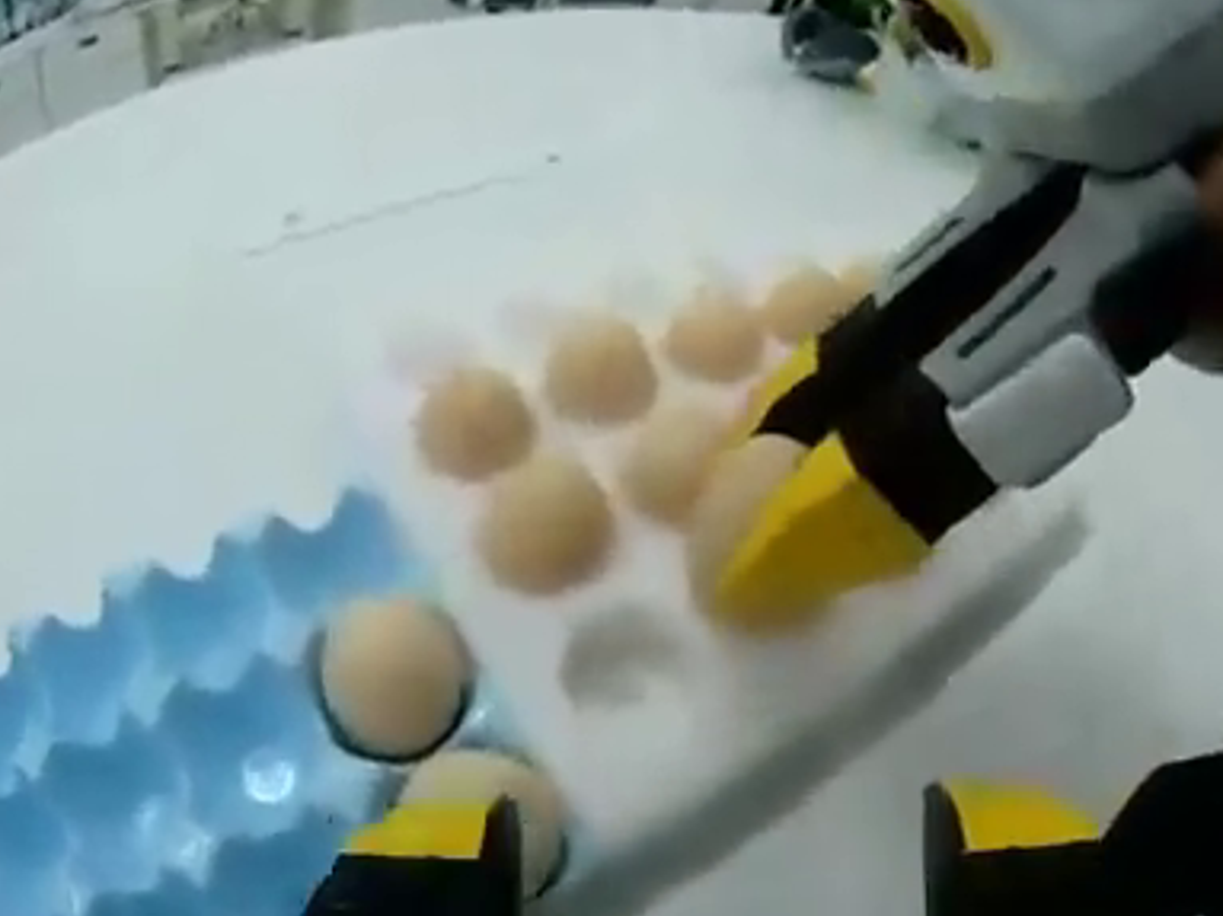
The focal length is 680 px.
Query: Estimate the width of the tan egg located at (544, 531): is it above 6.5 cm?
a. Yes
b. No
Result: b.
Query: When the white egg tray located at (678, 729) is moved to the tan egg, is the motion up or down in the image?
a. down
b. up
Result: b.
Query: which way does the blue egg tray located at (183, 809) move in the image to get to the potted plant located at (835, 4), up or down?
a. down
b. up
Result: b.
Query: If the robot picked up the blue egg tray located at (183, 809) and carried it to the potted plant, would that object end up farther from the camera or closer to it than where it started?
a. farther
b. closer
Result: a.
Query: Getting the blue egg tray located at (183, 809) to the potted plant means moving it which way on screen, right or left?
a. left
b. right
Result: b.
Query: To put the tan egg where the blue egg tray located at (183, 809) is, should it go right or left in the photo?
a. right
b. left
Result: b.
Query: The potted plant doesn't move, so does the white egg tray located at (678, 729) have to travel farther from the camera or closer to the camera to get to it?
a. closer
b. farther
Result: b.
